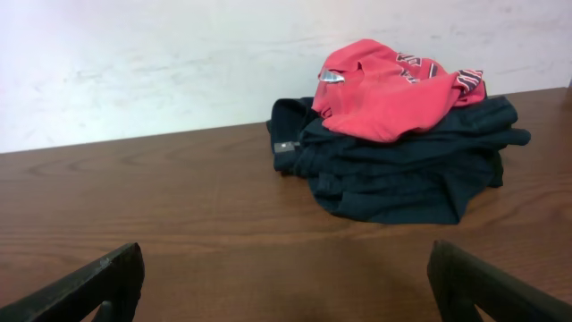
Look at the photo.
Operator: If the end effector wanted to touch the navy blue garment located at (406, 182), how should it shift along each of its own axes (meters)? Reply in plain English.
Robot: The hand-frame displacement from the fingertips to the navy blue garment located at (406, 182) is 0.14 meters to the right, 0.09 meters down and 0.23 meters forward.
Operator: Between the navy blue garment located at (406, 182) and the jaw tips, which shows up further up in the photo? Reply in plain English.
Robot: In the photo, the navy blue garment located at (406, 182) appears further up.
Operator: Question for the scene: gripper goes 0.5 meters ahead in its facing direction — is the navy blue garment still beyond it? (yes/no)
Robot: No
